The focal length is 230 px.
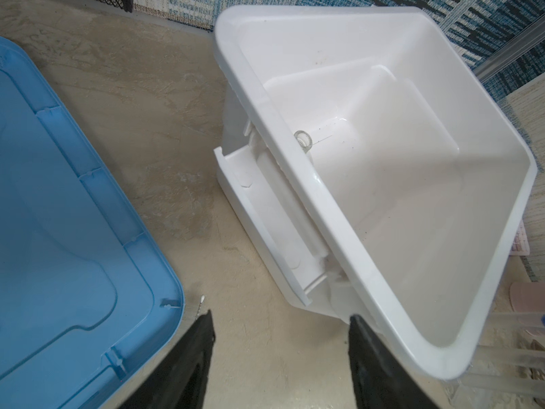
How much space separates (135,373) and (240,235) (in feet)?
0.476

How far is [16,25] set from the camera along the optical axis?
0.259m

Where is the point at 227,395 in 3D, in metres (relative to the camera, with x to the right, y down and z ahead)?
(-0.042, 0.168, 0.222)

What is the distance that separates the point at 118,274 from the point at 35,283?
2.21 inches

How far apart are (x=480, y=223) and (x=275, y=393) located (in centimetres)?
25.4

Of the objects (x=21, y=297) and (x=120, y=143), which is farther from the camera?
(x=120, y=143)

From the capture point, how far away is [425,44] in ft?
0.899

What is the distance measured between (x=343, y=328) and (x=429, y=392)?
0.151 meters

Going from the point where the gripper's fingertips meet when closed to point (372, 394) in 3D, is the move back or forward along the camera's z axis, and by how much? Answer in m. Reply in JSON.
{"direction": "back", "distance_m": 0.018}

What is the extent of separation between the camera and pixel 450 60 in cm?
26.3

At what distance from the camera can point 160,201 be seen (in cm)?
25.5

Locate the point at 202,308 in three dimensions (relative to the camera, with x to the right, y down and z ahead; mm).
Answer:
(-70, 97, 237)

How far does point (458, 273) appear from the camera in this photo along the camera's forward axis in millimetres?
171

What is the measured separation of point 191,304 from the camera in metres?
0.234

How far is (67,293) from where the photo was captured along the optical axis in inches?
7.84

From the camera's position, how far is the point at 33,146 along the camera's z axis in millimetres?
223

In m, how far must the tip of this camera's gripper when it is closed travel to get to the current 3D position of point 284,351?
0.187

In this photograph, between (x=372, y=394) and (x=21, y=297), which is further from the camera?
(x=21, y=297)

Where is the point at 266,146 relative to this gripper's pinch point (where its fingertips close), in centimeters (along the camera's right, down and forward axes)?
(-0.6, -8.1, 3.9)

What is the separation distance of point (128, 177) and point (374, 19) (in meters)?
0.296

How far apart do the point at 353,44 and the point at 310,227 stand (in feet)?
0.680

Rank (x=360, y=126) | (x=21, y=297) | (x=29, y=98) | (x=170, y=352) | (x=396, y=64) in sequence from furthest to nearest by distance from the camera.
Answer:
(x=360, y=126) > (x=396, y=64) > (x=29, y=98) > (x=21, y=297) > (x=170, y=352)

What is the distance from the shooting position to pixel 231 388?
225 mm

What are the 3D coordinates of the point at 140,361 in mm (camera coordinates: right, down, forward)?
(-110, 123, 200)

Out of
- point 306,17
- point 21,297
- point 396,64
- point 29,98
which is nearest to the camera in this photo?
point 306,17

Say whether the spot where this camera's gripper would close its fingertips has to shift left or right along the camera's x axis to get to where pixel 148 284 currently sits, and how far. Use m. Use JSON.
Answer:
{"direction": "left", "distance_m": 0.120}

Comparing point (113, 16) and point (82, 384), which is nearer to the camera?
point (82, 384)
